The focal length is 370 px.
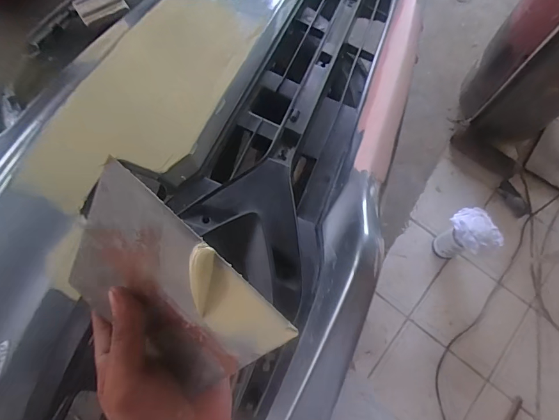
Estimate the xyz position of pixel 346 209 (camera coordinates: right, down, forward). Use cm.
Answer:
(7.1, -0.1, 39.8)

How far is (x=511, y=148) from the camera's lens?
1.533 m

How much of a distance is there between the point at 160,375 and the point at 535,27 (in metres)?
1.466

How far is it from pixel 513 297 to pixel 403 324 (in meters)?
0.415

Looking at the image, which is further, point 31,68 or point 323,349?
point 31,68

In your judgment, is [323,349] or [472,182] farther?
[472,182]

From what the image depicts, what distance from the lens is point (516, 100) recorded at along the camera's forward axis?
1.314 m

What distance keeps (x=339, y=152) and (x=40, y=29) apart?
1.616 ft

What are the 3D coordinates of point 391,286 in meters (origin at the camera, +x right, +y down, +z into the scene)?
(0.392, 0.269, 1.315)

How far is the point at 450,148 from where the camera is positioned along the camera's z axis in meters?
1.520

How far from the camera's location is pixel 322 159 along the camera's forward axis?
461mm

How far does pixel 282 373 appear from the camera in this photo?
0.358m

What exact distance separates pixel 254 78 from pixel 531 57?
114.4 centimetres

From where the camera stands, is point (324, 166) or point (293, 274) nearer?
point (293, 274)

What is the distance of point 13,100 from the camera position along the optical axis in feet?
1.682

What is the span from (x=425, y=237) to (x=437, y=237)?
1.72 inches

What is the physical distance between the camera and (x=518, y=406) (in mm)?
1205

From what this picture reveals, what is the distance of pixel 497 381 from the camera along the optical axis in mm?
1233

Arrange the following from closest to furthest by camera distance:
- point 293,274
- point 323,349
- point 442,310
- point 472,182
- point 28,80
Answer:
point 323,349 < point 293,274 < point 28,80 < point 442,310 < point 472,182

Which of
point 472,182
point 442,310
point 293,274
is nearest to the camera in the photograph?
point 293,274

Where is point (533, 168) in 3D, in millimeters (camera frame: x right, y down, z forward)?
(1013, -165, 1495)

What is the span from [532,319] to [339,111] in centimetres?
125.2

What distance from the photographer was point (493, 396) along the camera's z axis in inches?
47.85
